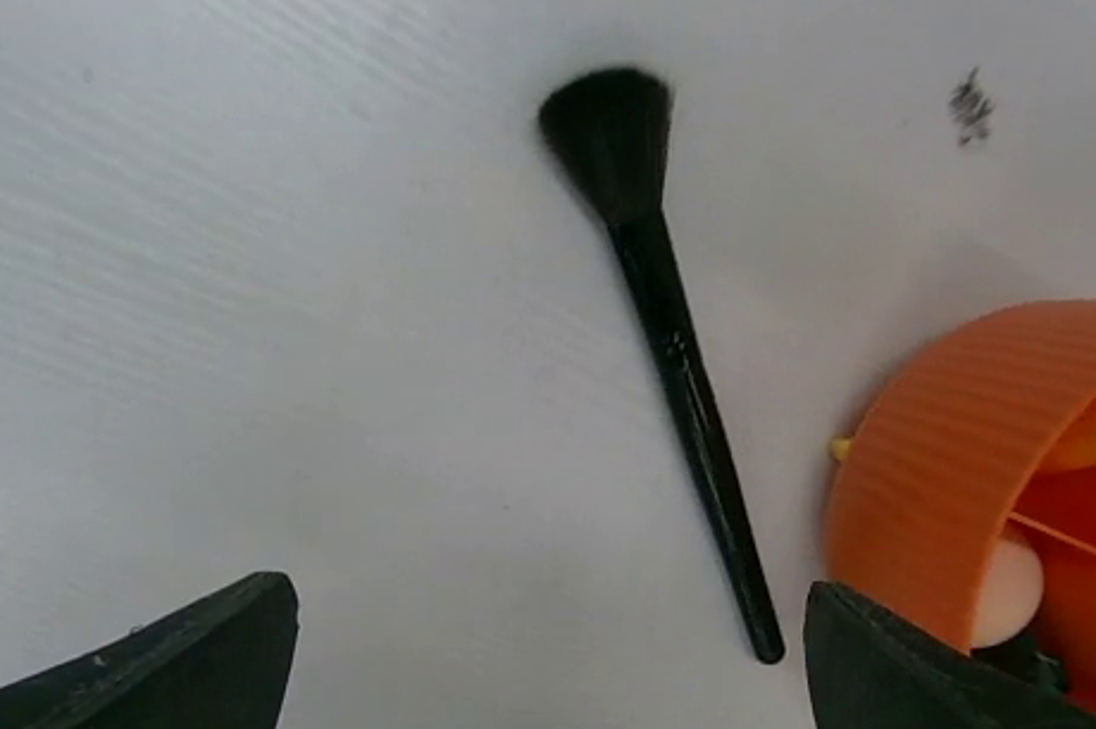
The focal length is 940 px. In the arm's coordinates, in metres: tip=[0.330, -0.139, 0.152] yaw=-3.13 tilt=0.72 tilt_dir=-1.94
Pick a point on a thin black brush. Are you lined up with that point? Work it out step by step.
Thin black brush: at (606, 122)
Spot straight below the gripper: (426, 451)
Gap right in the picture ≈ 0.048 m
Gap up in the picture ≈ 0.088 m
Picture right, in the arm's axes = (cos(yaw), sin(yaw)) = (cos(-3.13), sin(-3.13)) = (-1.000, -0.012)
Picture up, in the arm's axes = (-sin(yaw), cos(yaw)) = (0.012, -1.000)
Move = gap right × picture right + gap up × picture up = 0.048 × (-1.000, -0.012) + 0.088 × (0.012, -1.000) = (-0.047, -0.089) m
Target = tip + move = (0.330, -0.139) + (-0.047, -0.089) = (0.283, -0.228) m
Length of the move = √((-0.047)² + (-0.089)²) = 0.101 m
Lined up (within 0.02 m)? 0.101 ≥ 0.02, so no
